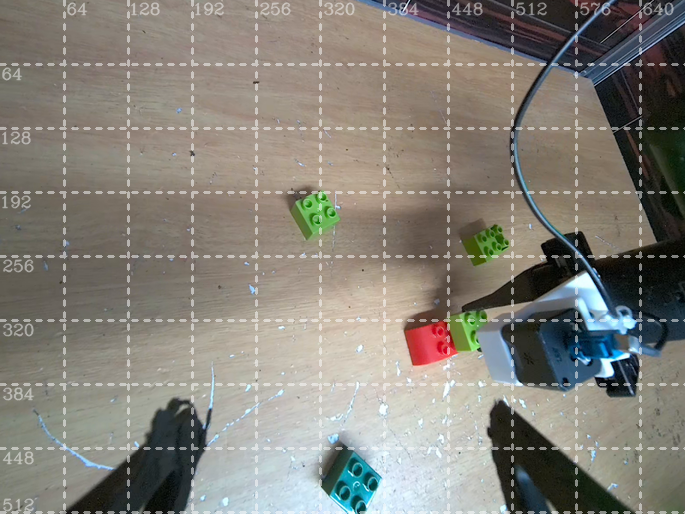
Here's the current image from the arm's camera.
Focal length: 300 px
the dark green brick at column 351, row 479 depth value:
223 mm
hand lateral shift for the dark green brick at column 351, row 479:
8 mm right
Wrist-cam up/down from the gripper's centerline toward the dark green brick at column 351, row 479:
down
